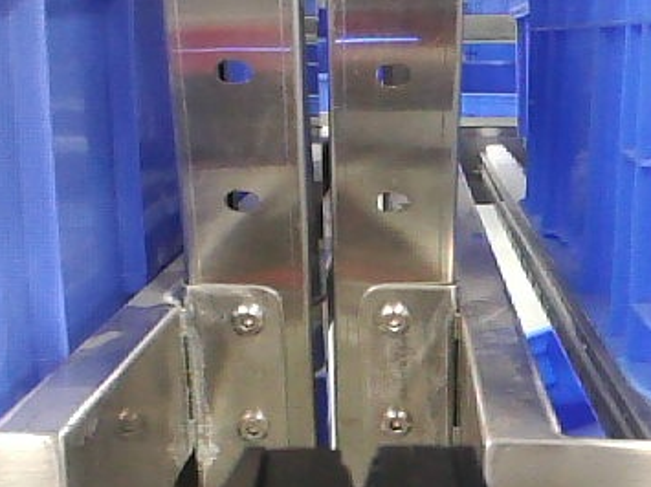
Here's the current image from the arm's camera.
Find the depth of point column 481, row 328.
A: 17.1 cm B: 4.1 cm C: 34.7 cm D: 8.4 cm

C

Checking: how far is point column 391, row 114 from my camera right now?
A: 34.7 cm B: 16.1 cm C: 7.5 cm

A

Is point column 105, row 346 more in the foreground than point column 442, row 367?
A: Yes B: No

A

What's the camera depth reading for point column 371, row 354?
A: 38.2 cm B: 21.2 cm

A

